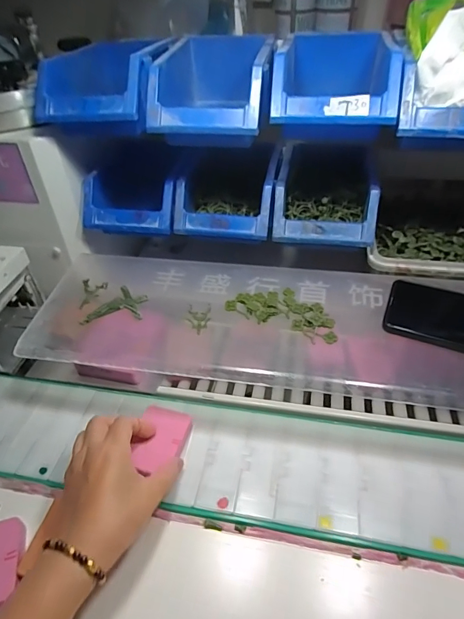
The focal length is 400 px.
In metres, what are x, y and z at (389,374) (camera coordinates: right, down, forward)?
(0.192, 0.079, 0.492)

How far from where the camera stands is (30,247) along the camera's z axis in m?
0.562

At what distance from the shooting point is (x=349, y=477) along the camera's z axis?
396 millimetres

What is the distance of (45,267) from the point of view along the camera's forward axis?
58.2cm

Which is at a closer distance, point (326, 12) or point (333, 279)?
point (333, 279)

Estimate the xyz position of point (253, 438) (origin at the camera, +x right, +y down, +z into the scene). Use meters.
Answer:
(0.023, 0.138, 0.433)

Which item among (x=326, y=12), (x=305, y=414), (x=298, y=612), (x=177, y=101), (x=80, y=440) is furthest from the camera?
(x=326, y=12)

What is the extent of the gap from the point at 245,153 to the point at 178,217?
17.1 centimetres

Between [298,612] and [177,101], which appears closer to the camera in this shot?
[298,612]

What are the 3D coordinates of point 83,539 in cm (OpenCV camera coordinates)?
(-11.1, 17.3, 30.4)

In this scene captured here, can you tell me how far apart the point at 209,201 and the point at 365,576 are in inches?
17.84

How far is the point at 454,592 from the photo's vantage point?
330mm

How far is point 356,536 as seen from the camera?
362 millimetres

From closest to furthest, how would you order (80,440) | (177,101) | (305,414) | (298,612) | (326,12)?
1. (298,612)
2. (80,440)
3. (305,414)
4. (177,101)
5. (326,12)

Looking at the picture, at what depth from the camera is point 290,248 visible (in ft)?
2.308

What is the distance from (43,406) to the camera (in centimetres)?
47.5

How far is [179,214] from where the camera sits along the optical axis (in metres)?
0.514

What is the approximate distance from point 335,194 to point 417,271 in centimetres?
14.5

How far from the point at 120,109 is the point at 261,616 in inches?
19.48

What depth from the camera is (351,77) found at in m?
0.505

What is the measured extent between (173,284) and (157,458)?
19.9 cm

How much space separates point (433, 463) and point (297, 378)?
0.167m

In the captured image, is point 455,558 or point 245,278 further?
point 245,278
